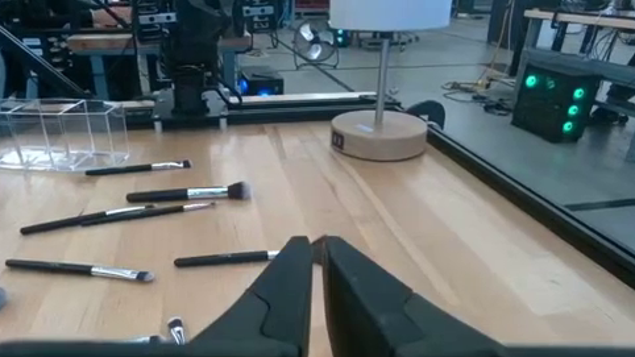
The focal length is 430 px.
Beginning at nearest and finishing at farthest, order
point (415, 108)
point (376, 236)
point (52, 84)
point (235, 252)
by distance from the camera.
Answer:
point (235, 252), point (376, 236), point (52, 84), point (415, 108)

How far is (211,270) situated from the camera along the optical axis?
0.365m

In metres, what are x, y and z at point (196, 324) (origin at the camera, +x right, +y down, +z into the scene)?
(-0.089, 0.108, 0.304)

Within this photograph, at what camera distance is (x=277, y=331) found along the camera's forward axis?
0.061 meters

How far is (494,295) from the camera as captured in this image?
0.357 metres

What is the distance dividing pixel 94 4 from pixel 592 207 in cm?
261.4

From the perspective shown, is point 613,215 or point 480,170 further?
point 613,215

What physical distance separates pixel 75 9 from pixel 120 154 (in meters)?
1.523

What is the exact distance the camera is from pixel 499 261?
40.2 centimetres

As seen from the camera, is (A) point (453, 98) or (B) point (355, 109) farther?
(A) point (453, 98)

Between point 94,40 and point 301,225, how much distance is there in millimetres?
1644

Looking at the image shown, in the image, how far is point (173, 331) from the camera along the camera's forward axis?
0.964 feet

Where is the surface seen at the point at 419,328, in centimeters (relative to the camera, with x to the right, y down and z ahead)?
(1.5, 2.2, 6.5)

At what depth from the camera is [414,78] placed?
4.221 m

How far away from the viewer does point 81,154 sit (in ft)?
1.843

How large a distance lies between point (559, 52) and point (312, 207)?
338.2 centimetres

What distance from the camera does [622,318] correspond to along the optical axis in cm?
34.2

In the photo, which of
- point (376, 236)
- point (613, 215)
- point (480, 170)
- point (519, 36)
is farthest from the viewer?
point (519, 36)

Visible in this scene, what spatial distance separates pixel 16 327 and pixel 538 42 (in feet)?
13.312

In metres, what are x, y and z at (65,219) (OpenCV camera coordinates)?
(-0.269, 0.043, 0.430)

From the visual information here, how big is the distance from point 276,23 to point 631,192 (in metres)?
2.620

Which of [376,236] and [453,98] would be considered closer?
[376,236]

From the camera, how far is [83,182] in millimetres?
511
